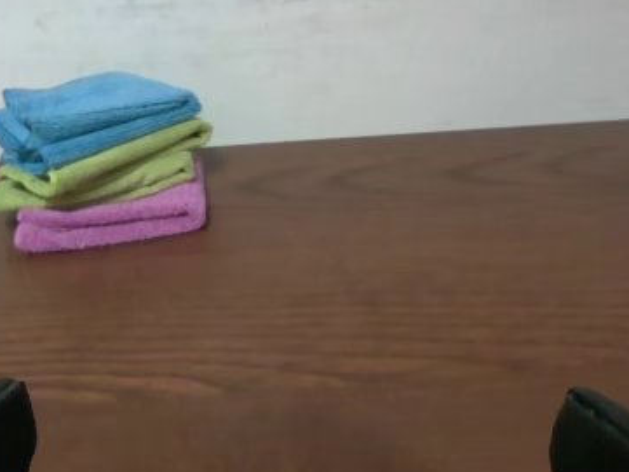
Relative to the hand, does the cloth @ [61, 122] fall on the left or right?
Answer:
Left for the cloth @ [61, 122].
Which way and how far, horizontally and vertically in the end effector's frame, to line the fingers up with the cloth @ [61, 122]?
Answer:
Move the gripper 6.8 inches to the left and 2.2 inches down.
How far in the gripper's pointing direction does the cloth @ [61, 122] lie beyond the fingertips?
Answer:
13.5 inches ahead.
